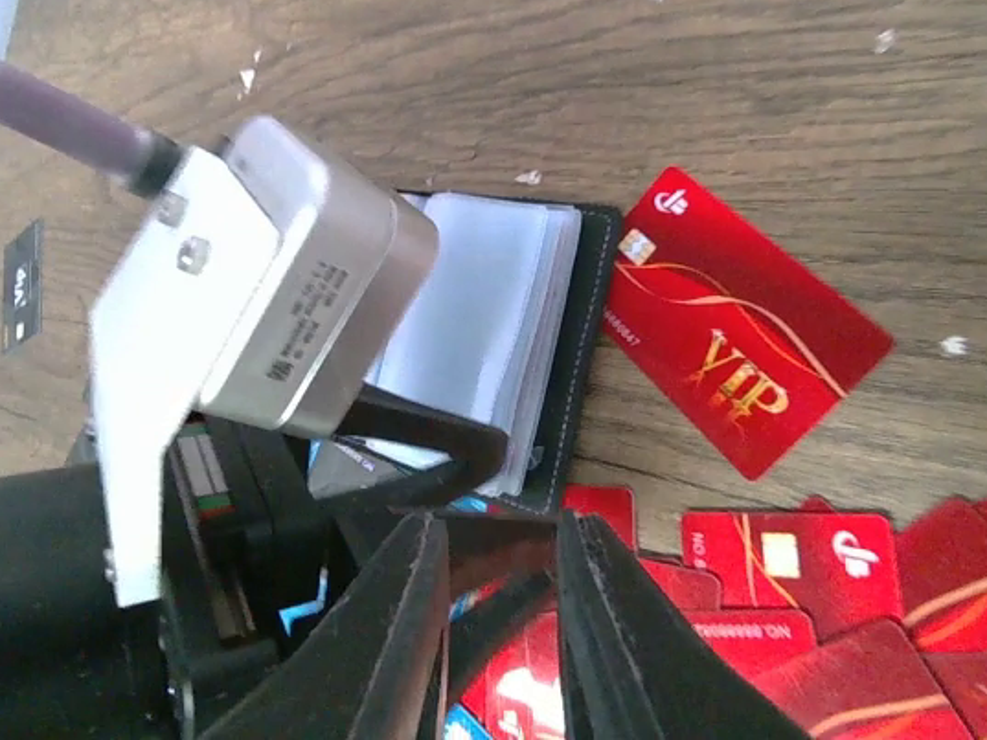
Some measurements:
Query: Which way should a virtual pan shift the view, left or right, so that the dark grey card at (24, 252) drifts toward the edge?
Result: right
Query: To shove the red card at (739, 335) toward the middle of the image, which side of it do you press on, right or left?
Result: right
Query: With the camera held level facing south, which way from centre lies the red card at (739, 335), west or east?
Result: west
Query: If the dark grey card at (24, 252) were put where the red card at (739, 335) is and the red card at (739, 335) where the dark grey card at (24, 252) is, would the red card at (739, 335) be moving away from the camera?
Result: yes
